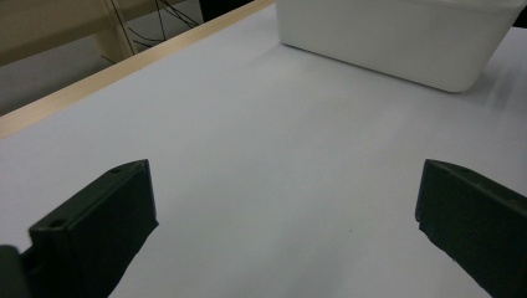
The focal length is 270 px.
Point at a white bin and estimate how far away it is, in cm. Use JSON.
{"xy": [426, 41], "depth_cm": 28.8}
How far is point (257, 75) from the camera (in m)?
0.367
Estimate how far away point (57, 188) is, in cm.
24.3
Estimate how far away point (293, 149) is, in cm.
26.5
